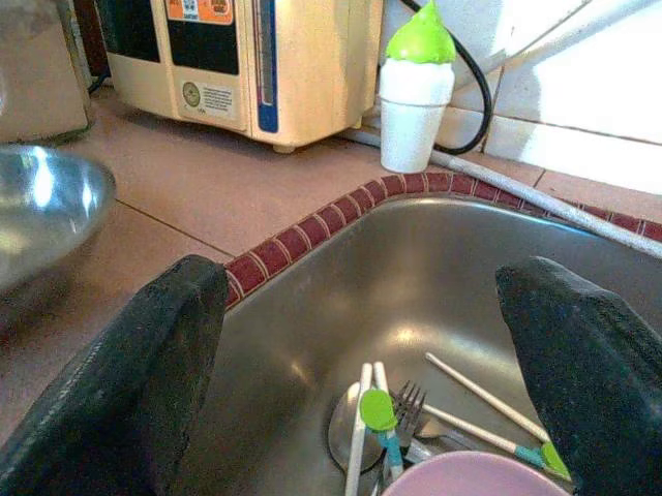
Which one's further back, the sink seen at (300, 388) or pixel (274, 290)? It would be the sink seen at (300, 388).
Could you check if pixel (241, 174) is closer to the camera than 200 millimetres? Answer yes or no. no
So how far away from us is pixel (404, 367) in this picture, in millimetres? Somewhere near 323 millimetres.
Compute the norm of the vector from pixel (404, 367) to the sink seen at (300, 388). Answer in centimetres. Approximately 9.4 centimetres.
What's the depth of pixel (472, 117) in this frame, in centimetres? Estimated at 36.0 centimetres.
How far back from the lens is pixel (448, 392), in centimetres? Somewhere near 31.1 centimetres.
